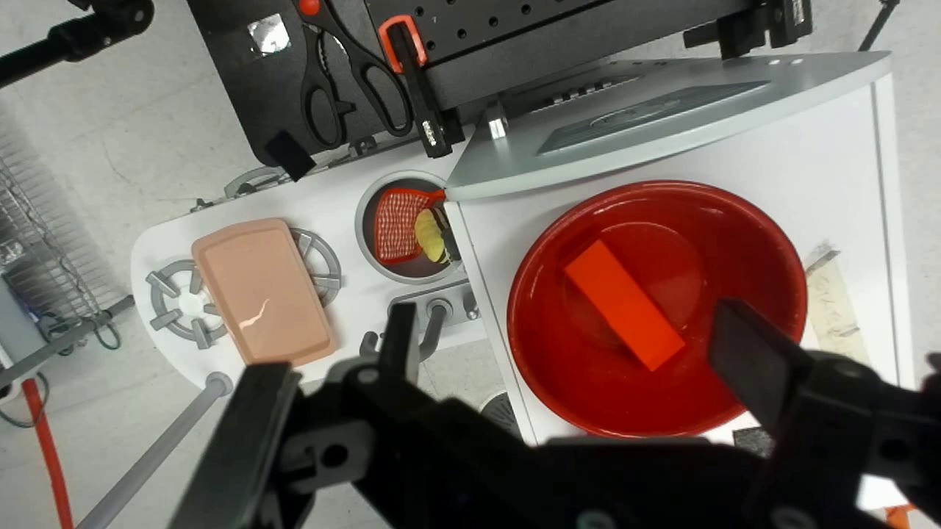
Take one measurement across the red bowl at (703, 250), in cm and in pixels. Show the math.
True span: about 15.7 cm
Opposite edges: (508, 309), (806, 309)
Apparent span = 806 - 508 = 298 px
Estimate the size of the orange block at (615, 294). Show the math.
True span: about 8.7 cm
Opposite edges: (581, 254), (668, 357)
Apparent span = sqrt((668 - 581)^2 + (357 - 254)^2) = 135 px
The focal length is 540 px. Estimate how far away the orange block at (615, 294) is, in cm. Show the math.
Distance = focal length * true span / apparent span = 540 * 8.7 / 135 = 34.8 cm
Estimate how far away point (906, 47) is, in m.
1.02
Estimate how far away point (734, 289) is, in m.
0.33
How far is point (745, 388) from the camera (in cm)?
14.3
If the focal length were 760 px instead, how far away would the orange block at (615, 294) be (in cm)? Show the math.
Distance = focal length * true span / apparent span = 760 * 8.7 / 135 = 49.0 cm
